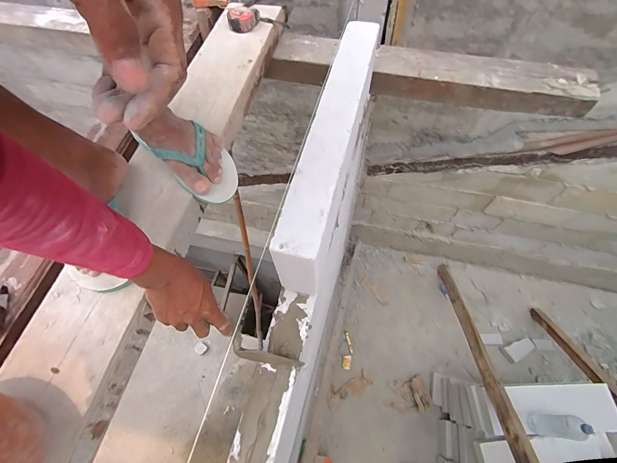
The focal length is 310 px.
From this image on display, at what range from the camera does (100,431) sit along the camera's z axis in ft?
1.416

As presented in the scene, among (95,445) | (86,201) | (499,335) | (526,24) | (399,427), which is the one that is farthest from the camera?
(499,335)

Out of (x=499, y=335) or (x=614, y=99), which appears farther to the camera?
(x=499, y=335)

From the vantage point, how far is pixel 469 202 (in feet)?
6.282

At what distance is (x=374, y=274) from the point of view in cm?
256.1

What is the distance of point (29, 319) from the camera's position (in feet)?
1.530

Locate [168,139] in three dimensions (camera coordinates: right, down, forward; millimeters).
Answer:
(-243, -161, 546)

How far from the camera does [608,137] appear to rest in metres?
1.307

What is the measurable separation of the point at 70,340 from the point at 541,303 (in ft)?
9.317

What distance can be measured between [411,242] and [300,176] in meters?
2.113

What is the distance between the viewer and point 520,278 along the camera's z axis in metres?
2.419

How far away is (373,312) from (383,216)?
0.747 metres

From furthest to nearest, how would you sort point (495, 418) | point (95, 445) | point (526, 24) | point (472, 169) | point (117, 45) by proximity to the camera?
point (472, 169)
point (495, 418)
point (526, 24)
point (95, 445)
point (117, 45)

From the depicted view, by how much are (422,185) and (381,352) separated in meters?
1.213

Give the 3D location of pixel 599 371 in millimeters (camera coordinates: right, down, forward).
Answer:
(1847, 887, 1993)

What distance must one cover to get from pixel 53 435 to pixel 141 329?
0.501ft

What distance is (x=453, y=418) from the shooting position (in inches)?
71.88

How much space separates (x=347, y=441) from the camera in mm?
2018

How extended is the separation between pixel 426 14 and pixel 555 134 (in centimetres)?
78.9

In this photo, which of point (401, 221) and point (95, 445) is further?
point (401, 221)

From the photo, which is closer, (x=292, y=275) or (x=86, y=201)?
(x=86, y=201)

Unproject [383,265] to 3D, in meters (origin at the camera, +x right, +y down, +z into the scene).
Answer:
(0.618, 0.279, 2.594)

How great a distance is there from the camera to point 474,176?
1.713 meters
